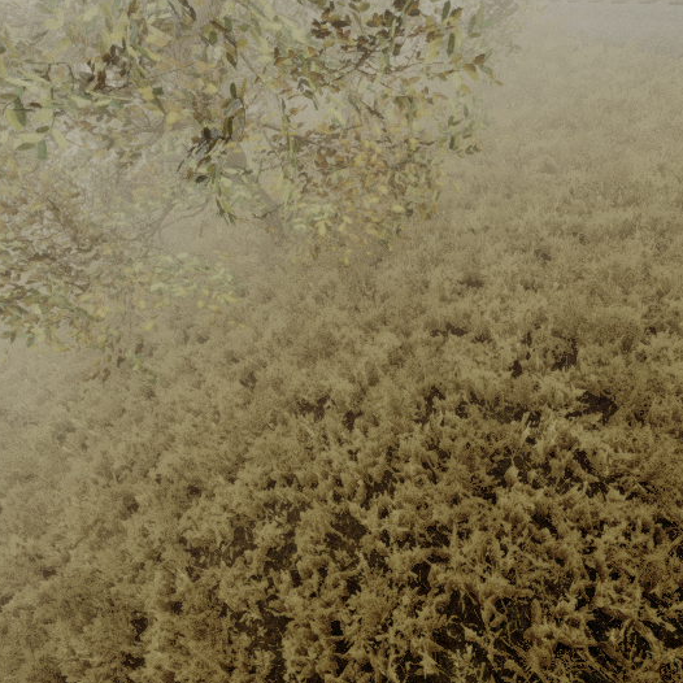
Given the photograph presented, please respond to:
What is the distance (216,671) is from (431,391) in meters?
3.96

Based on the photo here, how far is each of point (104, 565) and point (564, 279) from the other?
716 cm

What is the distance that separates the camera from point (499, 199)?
26.6ft

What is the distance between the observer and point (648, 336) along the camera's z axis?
5180 millimetres

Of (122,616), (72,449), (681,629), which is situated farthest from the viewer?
(72,449)

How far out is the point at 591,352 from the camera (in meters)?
5.22

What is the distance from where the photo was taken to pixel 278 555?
4.80m

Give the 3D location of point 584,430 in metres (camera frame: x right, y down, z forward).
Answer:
(2.50, 0.92, 4.46)

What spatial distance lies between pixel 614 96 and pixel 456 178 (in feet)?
12.1

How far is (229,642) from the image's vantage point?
169 inches

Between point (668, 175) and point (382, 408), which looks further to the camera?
point (668, 175)

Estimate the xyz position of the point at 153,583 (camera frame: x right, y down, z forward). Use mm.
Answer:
(-2123, 2726, 4590)

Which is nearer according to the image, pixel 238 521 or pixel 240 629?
pixel 240 629

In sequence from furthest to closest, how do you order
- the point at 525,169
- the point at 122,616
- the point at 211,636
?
1. the point at 525,169
2. the point at 122,616
3. the point at 211,636

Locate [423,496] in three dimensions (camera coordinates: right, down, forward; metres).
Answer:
(0.89, 1.70, 4.65)

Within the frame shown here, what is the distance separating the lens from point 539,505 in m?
4.31

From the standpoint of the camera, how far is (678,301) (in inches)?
207

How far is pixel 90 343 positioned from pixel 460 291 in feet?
18.1

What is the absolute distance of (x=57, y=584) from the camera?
446 centimetres

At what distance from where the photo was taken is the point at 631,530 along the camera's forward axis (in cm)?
377

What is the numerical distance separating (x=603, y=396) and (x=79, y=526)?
6.86 metres

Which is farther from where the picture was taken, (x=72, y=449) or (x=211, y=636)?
(x=72, y=449)

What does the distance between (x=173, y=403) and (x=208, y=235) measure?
17.9 ft
